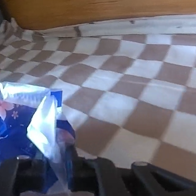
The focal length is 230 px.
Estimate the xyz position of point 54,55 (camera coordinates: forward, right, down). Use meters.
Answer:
(0.381, -0.073, -0.073)

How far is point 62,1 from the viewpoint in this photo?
409 millimetres

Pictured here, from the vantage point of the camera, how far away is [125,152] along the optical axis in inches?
6.85

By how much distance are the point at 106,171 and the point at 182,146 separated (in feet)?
0.33

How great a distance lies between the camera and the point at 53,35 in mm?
449

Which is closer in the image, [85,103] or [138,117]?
[138,117]

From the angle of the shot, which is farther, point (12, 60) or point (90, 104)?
point (12, 60)

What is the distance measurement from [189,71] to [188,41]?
0.06 meters

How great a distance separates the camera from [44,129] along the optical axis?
12.4 cm

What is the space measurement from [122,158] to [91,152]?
27mm

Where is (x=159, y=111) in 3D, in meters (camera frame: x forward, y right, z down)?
(0.204, 0.056, 0.012)

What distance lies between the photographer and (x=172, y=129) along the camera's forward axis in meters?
0.18

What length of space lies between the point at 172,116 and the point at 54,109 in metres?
0.11

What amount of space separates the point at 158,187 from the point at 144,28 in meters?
0.29

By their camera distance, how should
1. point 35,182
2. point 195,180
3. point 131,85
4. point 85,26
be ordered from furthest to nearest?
point 85,26, point 131,85, point 195,180, point 35,182

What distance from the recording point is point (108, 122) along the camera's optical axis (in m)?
0.21

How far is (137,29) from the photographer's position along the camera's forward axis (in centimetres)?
33.9

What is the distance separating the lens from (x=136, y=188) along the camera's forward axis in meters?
0.08

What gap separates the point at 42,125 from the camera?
0.13m

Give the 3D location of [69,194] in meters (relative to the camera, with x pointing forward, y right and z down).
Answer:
(0.152, -0.018, 0.069)

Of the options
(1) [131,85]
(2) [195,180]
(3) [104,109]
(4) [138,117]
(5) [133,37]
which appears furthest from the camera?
(5) [133,37]

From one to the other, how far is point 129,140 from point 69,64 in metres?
0.18

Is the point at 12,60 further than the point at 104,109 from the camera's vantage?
Yes
